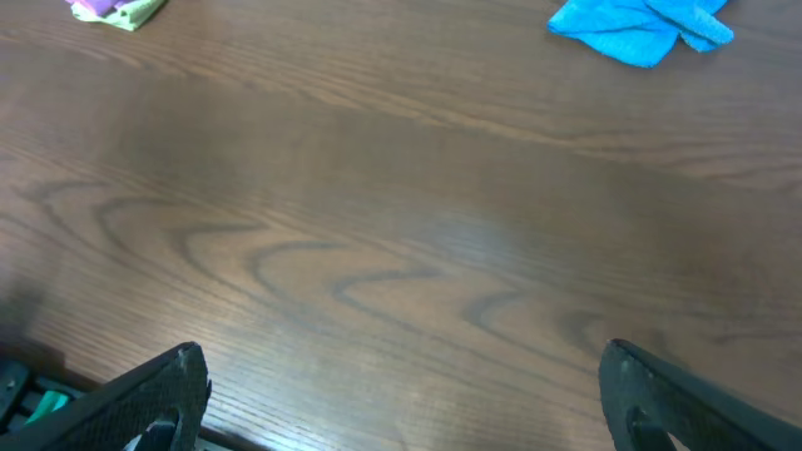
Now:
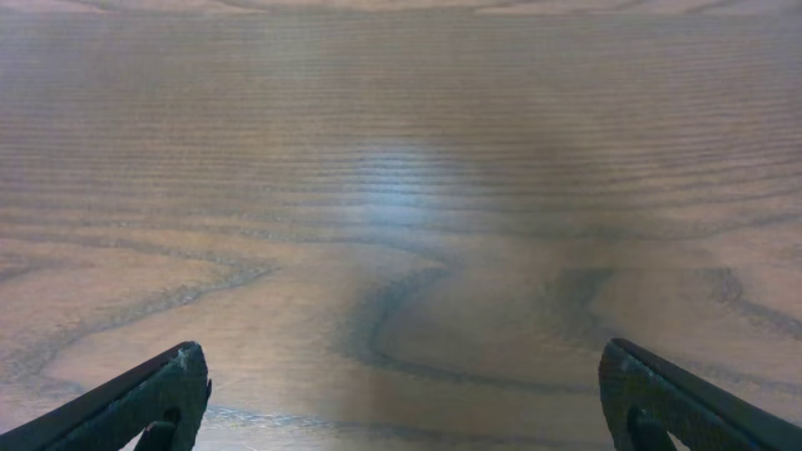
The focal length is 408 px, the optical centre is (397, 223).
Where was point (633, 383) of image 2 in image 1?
on the gripper
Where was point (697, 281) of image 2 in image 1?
[643, 333]
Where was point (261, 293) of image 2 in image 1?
[432, 283]
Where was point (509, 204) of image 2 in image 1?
[558, 270]
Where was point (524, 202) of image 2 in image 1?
[566, 271]
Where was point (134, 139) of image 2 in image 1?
[381, 192]
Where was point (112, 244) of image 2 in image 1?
[369, 243]
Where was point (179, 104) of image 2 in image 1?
[403, 177]
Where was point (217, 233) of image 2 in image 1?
[416, 249]
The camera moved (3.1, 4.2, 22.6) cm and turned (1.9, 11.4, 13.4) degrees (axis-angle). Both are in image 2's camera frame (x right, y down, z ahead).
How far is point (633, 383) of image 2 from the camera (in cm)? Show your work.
Same point in image 1: it moves with the camera, so can't triangulate
Depth by eye ≈ 8.3 cm
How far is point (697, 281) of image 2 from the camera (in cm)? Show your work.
Same point in image 1: (643, 333)
Lens distortion: small
With the camera's turn undone = (643, 333) rotated by (-1.9, -11.4, -13.4) degrees = (563, 290)
Disparity in x = 563 - 697 = -134 px
Pixels from centre = 563 - 397 = 166 px
Depth = (focal length * move right - pixels from centre * move ahead) / disparity = (408 * 3.1 - 166 * 22.6) / (-134) = (1264.8 - 3751.6) / (-134) = -2486.8 / (-134) = 18.6 cm
